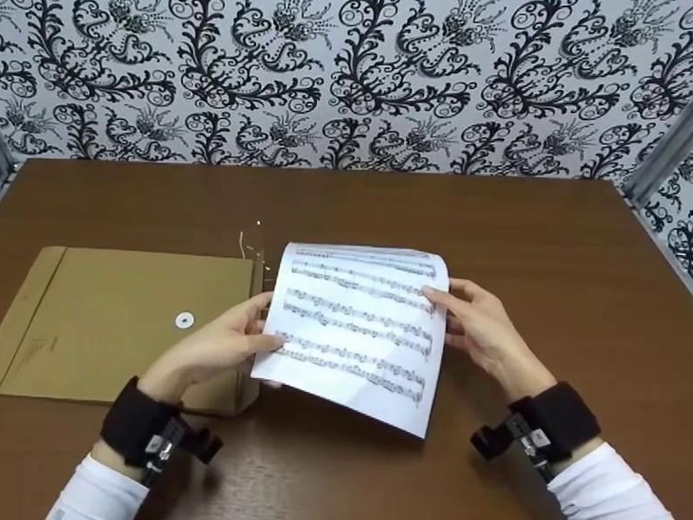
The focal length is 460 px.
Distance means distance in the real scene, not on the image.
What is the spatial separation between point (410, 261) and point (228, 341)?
281 mm

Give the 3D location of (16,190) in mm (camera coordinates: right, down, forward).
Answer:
(-581, -121, 721)

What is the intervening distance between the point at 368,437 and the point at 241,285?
26.2cm

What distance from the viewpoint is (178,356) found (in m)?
0.413

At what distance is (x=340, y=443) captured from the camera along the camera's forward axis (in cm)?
55.1

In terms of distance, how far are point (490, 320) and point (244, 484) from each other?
321mm

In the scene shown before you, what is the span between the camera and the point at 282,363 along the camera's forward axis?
0.482 meters

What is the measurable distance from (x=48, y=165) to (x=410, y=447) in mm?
769

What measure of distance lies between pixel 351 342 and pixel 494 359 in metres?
0.149

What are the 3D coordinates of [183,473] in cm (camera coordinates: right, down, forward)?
(-17.7, 23.2, 48.5)

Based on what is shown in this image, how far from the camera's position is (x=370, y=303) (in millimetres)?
552

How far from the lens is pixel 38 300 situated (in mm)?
582

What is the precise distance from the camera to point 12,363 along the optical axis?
20.56 inches

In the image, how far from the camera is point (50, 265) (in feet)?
2.042

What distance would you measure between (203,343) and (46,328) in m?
0.296

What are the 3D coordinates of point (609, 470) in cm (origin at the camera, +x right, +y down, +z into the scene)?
(22.4, 18.3, 46.0)

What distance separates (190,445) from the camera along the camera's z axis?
0.431 meters

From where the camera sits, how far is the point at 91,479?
1.201ft
